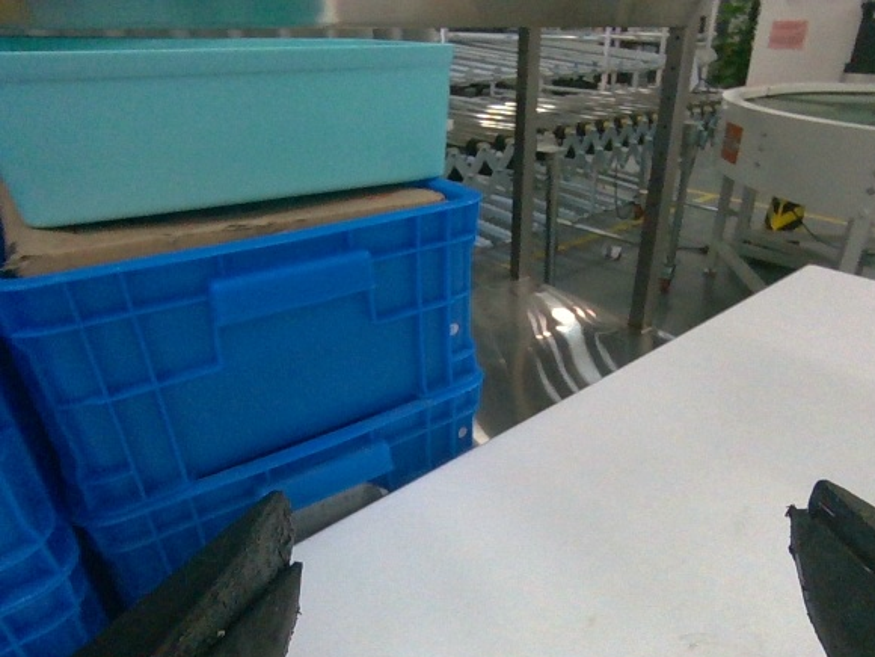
### What's the depth to the blue crates seen at <258, 364>? Use millimeters.
Seen from the camera, the blue crates seen at <258, 364> lies at a depth of 405 mm.

### From the wrist camera, does the blue crates seen at <258, 364> show up left or right of the gripper?
The side of the gripper that the blue crates seen at <258, 364> is on is the left.

